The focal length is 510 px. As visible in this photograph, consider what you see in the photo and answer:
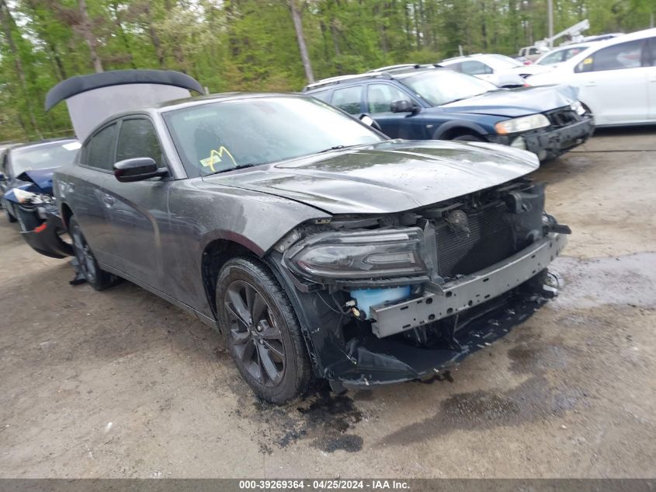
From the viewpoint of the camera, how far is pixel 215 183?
10.0 ft

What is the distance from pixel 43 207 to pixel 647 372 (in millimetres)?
6177

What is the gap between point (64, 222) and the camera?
545 cm

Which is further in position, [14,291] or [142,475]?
[14,291]

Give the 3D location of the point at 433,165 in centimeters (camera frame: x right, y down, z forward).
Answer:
(59, -45, 287)

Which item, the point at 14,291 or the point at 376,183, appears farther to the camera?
the point at 14,291

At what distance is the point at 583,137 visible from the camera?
6887mm

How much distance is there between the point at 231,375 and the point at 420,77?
589 centimetres

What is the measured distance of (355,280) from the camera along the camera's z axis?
2305mm

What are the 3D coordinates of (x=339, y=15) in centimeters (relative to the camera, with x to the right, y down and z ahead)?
(62, -1219, 2728)

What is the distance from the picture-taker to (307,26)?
26.2 m

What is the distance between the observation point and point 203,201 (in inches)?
116

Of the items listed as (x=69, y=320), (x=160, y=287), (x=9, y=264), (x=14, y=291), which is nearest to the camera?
(x=160, y=287)

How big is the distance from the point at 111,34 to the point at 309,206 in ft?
59.6

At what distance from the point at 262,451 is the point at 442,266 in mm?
1286

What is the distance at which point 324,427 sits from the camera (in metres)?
2.66

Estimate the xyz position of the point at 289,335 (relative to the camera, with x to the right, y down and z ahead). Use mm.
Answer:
(-187, 439, 2529)

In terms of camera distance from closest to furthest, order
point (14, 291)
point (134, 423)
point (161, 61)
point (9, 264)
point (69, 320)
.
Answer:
point (134, 423)
point (69, 320)
point (14, 291)
point (9, 264)
point (161, 61)

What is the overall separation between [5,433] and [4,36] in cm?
2178

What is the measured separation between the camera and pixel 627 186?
614 centimetres

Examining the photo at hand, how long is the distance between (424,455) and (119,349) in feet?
8.47

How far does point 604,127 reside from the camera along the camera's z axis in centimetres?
912

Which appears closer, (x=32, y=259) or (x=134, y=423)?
(x=134, y=423)
